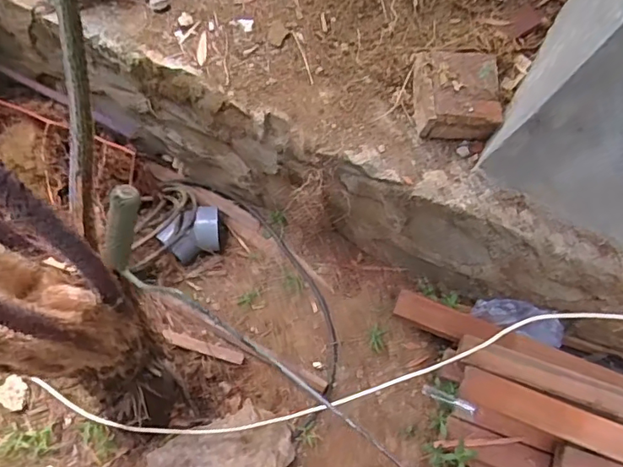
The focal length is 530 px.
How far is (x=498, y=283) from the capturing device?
1.285 metres

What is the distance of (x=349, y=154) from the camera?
1109 mm

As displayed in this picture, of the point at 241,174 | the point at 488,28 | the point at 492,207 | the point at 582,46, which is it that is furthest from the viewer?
the point at 241,174

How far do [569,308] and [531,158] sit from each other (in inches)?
16.20

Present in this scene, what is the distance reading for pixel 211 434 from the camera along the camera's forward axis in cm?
121.2

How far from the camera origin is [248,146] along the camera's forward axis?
1290 millimetres

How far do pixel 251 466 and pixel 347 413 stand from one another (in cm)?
26.7

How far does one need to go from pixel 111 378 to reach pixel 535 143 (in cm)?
90.1

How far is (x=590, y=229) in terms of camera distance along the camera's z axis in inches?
42.45

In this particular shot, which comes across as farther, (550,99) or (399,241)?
(399,241)

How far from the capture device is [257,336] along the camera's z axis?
1.370 meters

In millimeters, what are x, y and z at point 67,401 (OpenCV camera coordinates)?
(-589, 411, 1276)

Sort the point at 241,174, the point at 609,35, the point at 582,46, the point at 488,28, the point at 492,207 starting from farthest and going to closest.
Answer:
the point at 241,174, the point at 488,28, the point at 492,207, the point at 582,46, the point at 609,35

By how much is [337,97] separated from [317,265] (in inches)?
18.31

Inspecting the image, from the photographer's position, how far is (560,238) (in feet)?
3.507

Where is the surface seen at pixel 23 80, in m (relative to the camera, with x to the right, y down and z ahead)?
(-0.810, -0.424, 1.556)

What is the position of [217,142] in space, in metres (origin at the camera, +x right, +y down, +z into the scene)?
(-0.228, -0.217, 1.323)

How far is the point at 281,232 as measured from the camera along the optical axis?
4.765 feet

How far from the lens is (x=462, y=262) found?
1.254 m

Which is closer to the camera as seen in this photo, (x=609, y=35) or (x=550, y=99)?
(x=609, y=35)

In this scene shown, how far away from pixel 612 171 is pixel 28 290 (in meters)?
0.987

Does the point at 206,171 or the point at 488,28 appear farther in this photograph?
the point at 206,171

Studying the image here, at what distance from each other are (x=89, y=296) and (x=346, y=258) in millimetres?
803
